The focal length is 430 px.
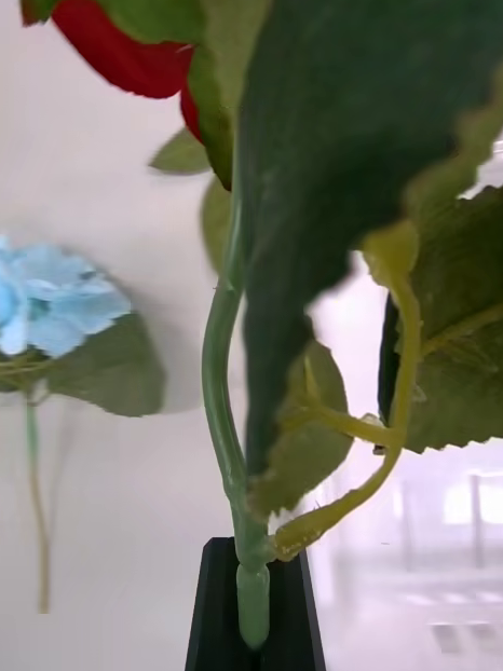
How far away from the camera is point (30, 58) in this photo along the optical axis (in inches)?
10.99

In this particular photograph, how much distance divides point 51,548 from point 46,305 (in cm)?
22.2

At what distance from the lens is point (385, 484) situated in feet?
0.999

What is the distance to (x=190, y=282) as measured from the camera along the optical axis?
0.965 feet

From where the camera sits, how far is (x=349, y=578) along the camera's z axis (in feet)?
1.045

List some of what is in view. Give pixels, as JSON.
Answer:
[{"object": "red flower", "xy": [126, 52]}]

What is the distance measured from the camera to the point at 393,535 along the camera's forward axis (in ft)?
1.020

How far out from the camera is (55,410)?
322 millimetres

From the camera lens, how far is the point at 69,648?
36.0 cm

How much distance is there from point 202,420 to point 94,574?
0.551 ft

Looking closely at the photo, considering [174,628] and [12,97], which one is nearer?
[12,97]

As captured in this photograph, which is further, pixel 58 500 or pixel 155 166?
pixel 58 500

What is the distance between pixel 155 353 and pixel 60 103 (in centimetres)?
18.1

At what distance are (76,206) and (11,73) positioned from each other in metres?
0.096

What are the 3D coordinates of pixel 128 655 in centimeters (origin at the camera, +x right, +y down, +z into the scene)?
(-10.5, 27.4, 35.5)

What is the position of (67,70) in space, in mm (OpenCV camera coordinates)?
(-122, -176, 278)

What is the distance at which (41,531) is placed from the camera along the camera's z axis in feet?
1.122
